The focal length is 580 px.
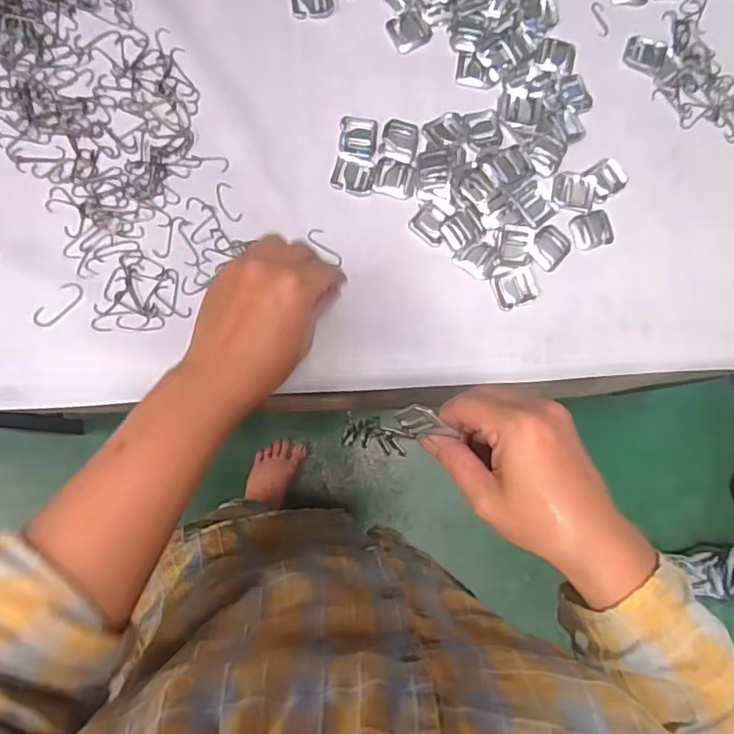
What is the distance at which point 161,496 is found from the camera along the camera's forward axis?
0.315 meters

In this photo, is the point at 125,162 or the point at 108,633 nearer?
the point at 108,633

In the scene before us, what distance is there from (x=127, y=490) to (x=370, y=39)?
41.4 cm

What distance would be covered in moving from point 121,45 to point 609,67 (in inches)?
16.21

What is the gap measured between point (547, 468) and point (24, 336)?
0.383 meters

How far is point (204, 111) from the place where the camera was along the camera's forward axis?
1.566ft

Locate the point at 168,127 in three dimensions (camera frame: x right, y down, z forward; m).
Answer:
(-0.158, -0.190, 0.470)

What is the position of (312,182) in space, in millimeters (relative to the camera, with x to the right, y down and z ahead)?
(-44, -151, 480)

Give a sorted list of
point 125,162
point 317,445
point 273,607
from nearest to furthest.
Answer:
point 273,607 → point 125,162 → point 317,445

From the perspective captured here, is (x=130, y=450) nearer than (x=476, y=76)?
Yes

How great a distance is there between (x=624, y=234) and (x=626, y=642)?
13.50 inches

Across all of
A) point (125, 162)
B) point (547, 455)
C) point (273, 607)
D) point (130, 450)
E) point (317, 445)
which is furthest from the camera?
point (317, 445)

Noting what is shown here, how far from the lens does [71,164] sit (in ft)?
1.506

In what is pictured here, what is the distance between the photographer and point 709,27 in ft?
1.770

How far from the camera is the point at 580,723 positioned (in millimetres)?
232

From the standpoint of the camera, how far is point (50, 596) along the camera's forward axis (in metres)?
0.277

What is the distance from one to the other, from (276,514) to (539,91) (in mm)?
437

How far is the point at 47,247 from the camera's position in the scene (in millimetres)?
445

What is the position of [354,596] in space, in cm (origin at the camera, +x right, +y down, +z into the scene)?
(-0.8, 14.5, 35.6)

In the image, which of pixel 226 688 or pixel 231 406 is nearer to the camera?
pixel 226 688

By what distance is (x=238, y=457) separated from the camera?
3.990 feet

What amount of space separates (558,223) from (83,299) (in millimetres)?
389

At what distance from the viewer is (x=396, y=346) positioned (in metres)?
0.466
